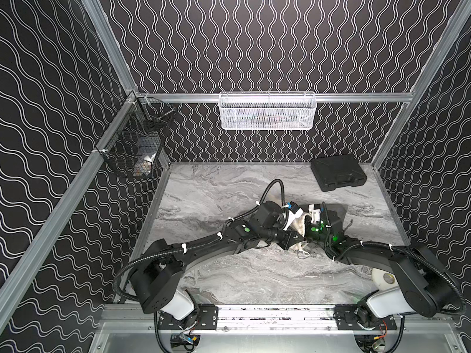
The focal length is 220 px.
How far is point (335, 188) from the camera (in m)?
1.099
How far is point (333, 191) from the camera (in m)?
1.105
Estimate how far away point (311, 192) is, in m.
1.115
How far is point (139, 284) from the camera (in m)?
0.451
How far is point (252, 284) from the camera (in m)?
0.835
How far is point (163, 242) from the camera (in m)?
0.470
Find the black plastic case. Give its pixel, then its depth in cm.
(330, 173), 110.7 cm
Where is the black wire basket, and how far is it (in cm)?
(143, 119), 97.9 cm
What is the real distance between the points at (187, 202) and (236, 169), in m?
0.316
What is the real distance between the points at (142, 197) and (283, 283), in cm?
74.3
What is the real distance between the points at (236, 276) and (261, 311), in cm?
15.4
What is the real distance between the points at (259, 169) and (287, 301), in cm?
66.4
